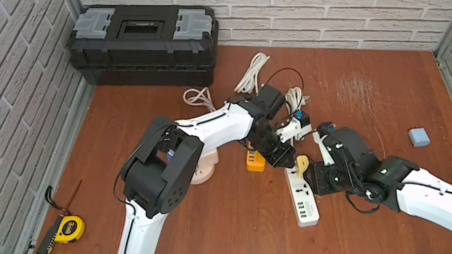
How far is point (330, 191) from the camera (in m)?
0.756
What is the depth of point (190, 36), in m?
1.017
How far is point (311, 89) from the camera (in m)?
1.138
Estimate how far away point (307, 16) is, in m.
1.169
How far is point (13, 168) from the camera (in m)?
0.848
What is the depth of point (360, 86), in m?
1.140
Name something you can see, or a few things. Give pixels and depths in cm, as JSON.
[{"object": "yellow tape measure", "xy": [66, 229], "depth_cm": 83.6}, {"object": "black plastic toolbox", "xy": [108, 45], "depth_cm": 100.5}]
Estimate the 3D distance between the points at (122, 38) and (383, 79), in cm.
80.9
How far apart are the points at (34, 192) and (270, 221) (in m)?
0.613
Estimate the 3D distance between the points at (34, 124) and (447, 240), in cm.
105.5
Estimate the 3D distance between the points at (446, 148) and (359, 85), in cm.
30.1
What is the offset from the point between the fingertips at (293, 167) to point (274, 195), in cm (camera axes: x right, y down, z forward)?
-4.9, 6.9, -0.9
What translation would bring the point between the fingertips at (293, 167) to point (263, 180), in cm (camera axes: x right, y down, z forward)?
-7.5, 3.8, 1.7
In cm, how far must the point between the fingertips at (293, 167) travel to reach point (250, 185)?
11.9
